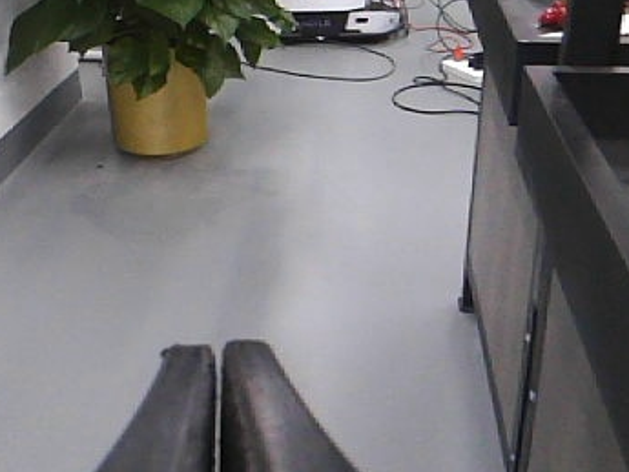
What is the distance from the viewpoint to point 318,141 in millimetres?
2839

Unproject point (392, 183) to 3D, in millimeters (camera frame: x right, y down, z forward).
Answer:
(218, -150, 2566)

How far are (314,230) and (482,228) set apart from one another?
0.664 m

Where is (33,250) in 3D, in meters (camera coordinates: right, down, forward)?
(-0.686, 0.038, 2.147)

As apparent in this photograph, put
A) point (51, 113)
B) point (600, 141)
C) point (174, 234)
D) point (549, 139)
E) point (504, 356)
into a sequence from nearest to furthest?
point (549, 139), point (600, 141), point (504, 356), point (174, 234), point (51, 113)

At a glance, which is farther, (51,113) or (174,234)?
(51,113)

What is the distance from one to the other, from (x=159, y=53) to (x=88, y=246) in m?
0.580

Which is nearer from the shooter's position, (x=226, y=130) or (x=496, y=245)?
(x=496, y=245)

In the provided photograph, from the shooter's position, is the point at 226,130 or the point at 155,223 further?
the point at 226,130

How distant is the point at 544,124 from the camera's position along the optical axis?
2.873 ft

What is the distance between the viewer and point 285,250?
218.9cm

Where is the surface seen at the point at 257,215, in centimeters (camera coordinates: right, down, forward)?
(-14.8, -5.2, 235.5)

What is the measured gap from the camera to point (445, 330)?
1899 mm

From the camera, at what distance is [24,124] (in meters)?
2.648

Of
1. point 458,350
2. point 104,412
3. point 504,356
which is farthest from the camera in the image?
point 458,350

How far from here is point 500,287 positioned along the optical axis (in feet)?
4.967

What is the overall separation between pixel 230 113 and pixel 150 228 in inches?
35.23

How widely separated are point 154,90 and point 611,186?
6.053 ft

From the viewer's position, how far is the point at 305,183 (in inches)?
100.49

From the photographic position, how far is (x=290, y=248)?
2.199 metres

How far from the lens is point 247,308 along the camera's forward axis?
195.0 cm

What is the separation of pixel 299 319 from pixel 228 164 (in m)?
0.867

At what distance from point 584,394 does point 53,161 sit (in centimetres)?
207.6
